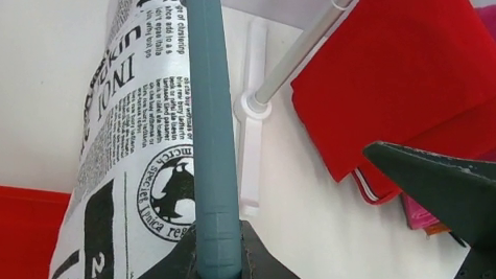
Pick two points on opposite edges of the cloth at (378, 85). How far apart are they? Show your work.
Actual size ≈ 27.4 cm
Edge pixels: (306, 128), (483, 24)
Apparent size = sqrt((483 - 306)^2 + (128 - 24)^2) = 205 px
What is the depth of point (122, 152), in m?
0.186
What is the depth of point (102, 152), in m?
0.198
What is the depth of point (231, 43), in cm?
72.2
